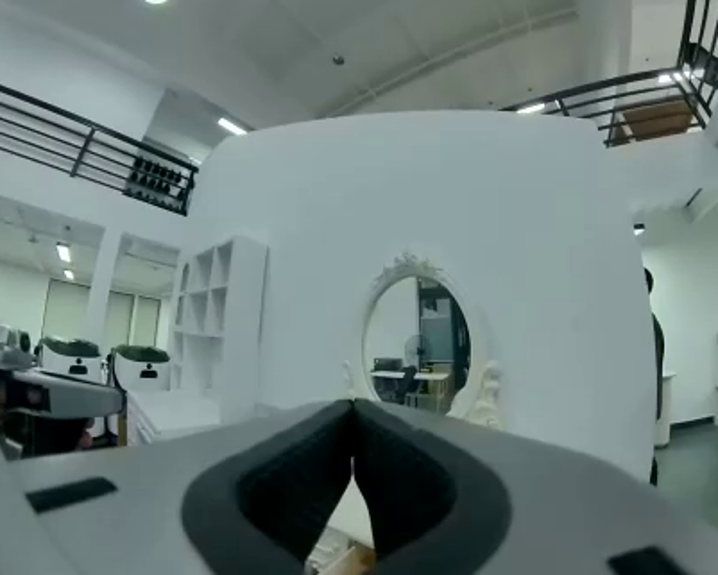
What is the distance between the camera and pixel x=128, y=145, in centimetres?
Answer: Around 266 cm.
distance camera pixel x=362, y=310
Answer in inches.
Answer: Around 45 in.
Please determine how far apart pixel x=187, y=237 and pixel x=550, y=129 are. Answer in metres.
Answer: Around 3.47 m.
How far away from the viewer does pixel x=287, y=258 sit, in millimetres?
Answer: Around 1607 mm.
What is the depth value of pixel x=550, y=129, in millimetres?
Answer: Around 839 mm.
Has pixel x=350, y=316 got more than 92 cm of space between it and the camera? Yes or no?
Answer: Yes.
